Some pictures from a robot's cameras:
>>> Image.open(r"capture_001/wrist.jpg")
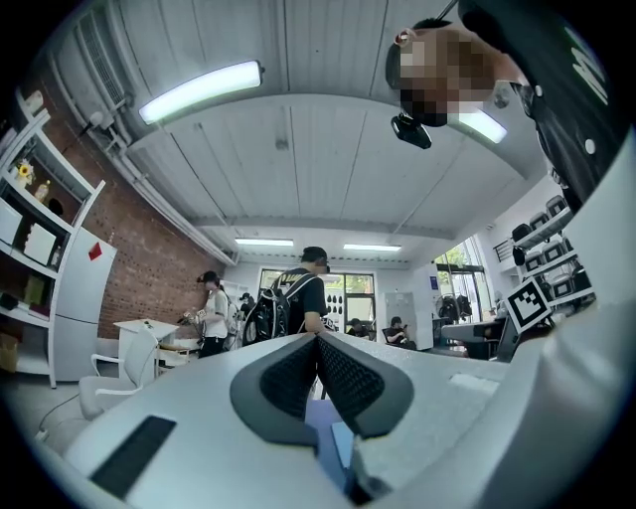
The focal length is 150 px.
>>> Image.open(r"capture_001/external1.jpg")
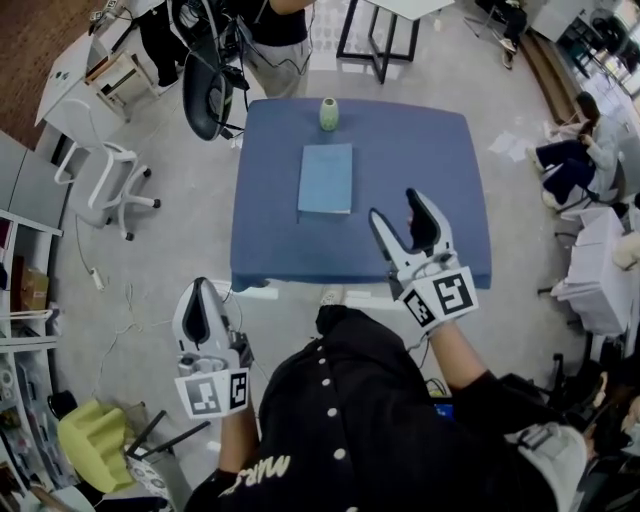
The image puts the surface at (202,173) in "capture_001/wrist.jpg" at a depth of 183 cm.
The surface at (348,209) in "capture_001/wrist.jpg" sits 260 cm from the camera.
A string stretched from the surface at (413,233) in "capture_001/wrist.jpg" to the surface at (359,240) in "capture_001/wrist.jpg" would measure 128 cm.
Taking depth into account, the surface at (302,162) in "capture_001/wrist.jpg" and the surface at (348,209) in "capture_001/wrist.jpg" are 118 cm apart.
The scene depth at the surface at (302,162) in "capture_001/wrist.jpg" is 179 cm.
